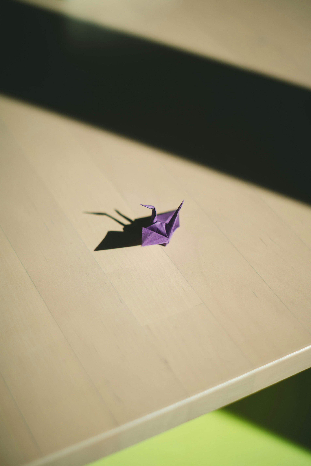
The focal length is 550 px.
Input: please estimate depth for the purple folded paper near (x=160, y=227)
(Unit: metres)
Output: 0.444 m or so.
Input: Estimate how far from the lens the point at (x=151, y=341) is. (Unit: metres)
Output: It's 0.405 m away.
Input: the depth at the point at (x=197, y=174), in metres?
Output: I'd estimate 0.522 m.
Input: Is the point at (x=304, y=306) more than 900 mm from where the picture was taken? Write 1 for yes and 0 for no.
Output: 0
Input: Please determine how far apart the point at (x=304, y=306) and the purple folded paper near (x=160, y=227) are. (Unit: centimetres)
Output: Just about 13.2 cm.
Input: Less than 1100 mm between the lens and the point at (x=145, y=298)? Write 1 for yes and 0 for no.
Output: 1
